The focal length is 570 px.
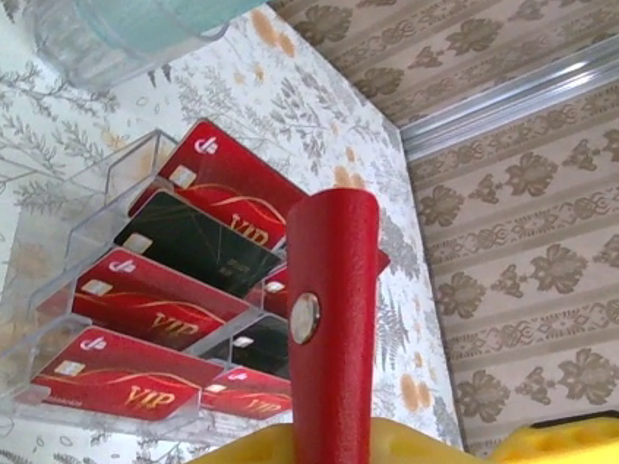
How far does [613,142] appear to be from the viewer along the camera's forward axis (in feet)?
2.430

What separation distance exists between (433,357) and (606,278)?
237 mm

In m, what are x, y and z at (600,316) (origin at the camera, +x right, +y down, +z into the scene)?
(0.359, 0.105, 0.689)

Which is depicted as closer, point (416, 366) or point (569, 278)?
point (416, 366)

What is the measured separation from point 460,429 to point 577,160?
1.287ft

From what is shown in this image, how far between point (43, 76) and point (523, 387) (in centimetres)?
64.3

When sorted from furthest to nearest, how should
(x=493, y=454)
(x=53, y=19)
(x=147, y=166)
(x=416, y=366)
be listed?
1. (x=416, y=366)
2. (x=53, y=19)
3. (x=147, y=166)
4. (x=493, y=454)

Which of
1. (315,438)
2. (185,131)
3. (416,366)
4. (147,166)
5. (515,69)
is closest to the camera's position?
(315,438)

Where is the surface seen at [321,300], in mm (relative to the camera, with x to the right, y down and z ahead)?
(1, 8, 70)

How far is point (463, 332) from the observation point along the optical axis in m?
0.783

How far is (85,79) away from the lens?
0.338 metres

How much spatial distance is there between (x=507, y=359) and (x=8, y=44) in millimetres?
658

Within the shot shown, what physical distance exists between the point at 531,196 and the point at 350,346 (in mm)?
779

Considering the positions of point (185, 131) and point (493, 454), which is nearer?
point (493, 454)

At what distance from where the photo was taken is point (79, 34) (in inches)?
12.32

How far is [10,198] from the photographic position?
0.285 meters

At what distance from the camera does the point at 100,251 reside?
0.233 metres

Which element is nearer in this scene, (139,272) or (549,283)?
(139,272)

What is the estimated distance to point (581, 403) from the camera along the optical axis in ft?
2.208

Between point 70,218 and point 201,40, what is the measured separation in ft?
0.394

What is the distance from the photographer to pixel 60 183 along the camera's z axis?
312 mm

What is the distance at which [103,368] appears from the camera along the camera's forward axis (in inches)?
10.21

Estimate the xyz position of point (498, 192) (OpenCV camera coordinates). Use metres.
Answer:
(0.271, -0.056, 0.812)
